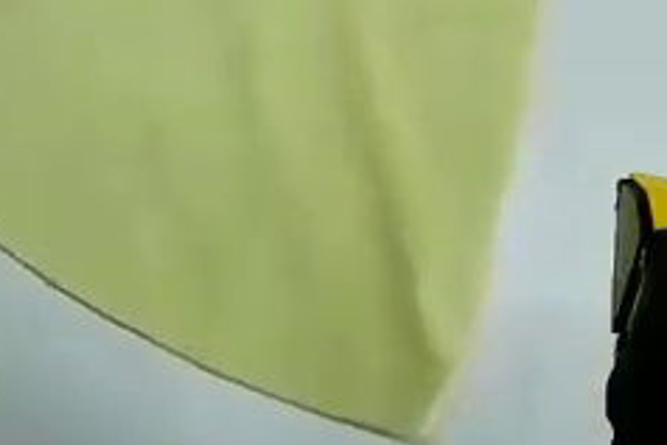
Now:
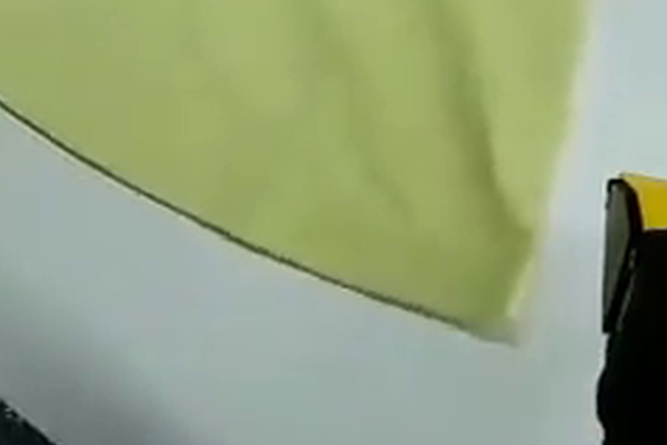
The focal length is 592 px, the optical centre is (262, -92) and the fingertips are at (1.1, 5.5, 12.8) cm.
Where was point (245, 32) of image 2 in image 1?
[198, 179]
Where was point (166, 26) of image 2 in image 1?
[129, 173]
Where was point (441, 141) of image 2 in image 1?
[372, 274]
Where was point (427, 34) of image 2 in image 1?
[361, 182]
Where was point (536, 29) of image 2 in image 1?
[462, 176]
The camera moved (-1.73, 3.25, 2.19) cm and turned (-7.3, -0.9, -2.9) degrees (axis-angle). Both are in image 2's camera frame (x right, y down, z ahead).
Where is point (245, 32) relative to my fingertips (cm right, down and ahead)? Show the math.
In image 1: (198, 179)
Lens distortion: too large to triangulate
Depth ≈ 18.4 cm
Right of the camera = (x - centre x) * depth / focal length = (245 - 262) * 18.4 / 592 = -0.5 cm
Down from the camera = (y - centre y) * depth / focal length = (32 - (-92)) * 18.4 / 592 = 3.9 cm
Offset = (right, down, depth) - fingertips = (-0.5, 3.9, 18.4) - (1.1, 5.5, 12.8) = (-1.6, -1.6, 5.6) cm
Is that point where the fingertips would close? no
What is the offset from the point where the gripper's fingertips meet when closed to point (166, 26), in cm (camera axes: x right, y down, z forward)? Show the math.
In image 1: (129, 173)
Lens distortion: too large to triangulate
Depth ≈ 19.1 cm
Right of the camera = (x - centre x) * depth / focal length = (166 - 262) * 19.1 / 592 = -3.1 cm
Down from the camera = (y - centre y) * depth / focal length = (26 - (-92)) * 19.1 / 592 = 3.8 cm
Offset = (right, down, depth) - fingertips = (-3.1, 3.8, 19.1) - (1.1, 5.5, 12.8) = (-4.2, -1.7, 6.3) cm
Is that point where the fingertips would close? no
